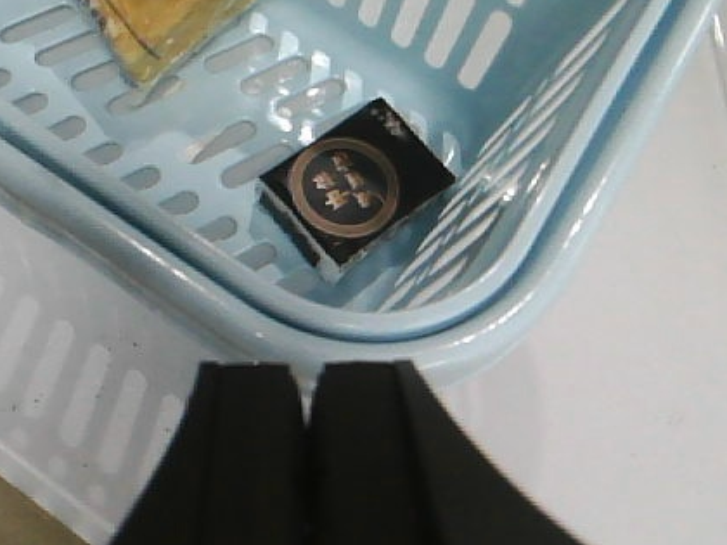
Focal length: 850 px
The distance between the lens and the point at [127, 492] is 35 centimetres.
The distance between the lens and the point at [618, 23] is 25 centimetres.
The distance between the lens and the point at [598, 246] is 42 centimetres.
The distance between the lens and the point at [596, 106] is 23 centimetres.
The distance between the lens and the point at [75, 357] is 36 centimetres.
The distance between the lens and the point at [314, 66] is 42 centimetres.
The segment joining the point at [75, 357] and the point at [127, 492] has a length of 6 centimetres.
